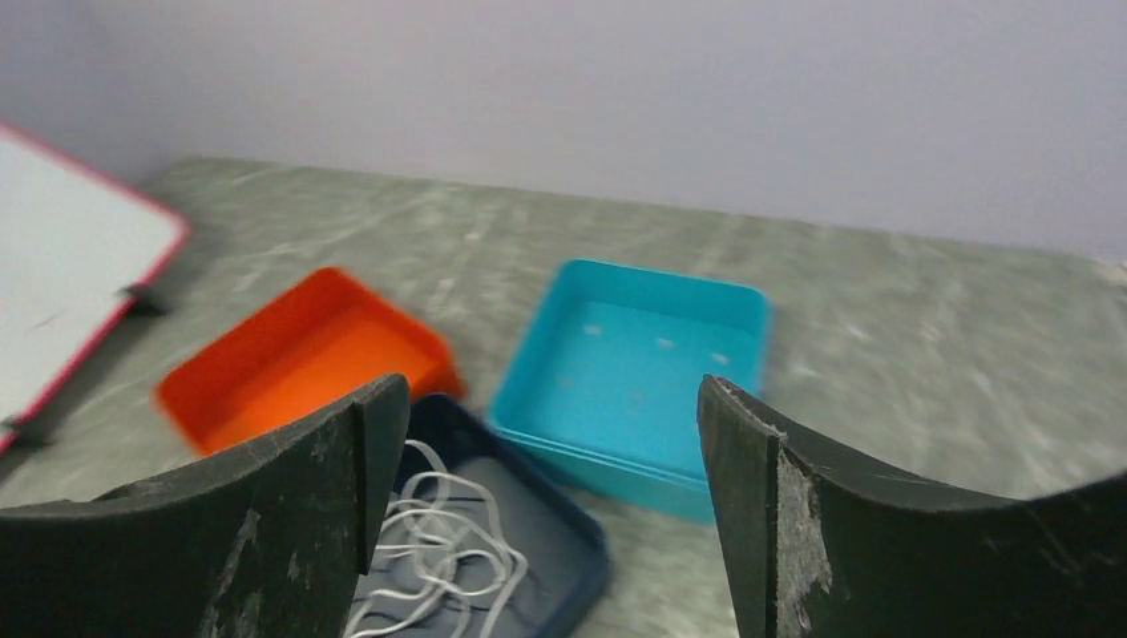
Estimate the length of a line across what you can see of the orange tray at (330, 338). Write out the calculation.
Real size ≈ 21.7 cm
Edges: (157, 386), (423, 325)
Apparent size = sqrt((423 - 157)^2 + (386 - 325)^2) = 273 px
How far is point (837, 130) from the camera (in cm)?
52.7
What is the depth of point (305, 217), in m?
0.69
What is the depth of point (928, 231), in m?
0.57
